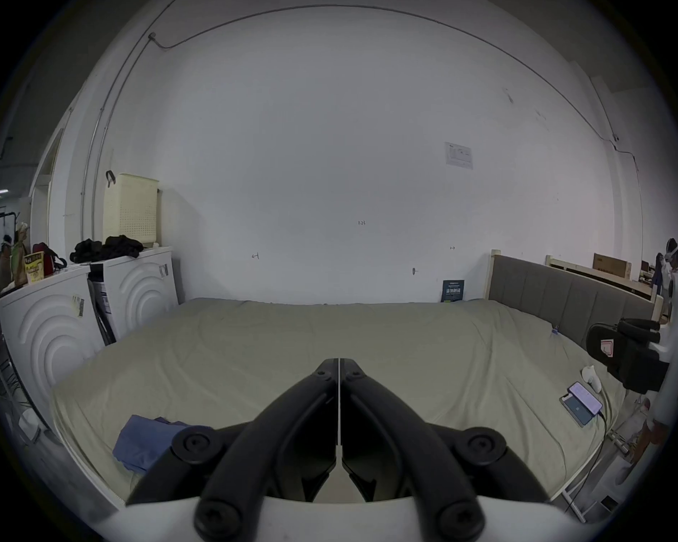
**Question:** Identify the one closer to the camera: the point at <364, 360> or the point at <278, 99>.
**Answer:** point at <364, 360>

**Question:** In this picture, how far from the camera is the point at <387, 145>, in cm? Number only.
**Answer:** 106.5

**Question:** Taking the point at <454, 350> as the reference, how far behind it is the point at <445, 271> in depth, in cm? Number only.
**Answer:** 58.7

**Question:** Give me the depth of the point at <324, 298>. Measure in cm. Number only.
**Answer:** 122.8

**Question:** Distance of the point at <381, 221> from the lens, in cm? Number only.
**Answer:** 115.5

